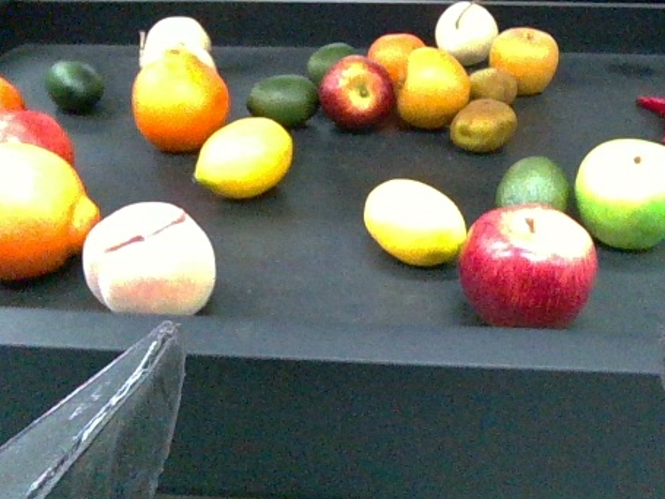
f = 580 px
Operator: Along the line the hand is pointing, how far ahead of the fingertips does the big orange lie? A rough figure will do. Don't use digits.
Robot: Ten inches
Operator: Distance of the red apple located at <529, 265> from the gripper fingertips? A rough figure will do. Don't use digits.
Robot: Ten inches
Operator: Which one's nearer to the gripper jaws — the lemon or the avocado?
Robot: The lemon
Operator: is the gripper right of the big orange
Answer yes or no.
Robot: Yes
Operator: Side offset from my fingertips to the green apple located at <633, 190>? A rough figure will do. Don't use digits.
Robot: Right: seven inches
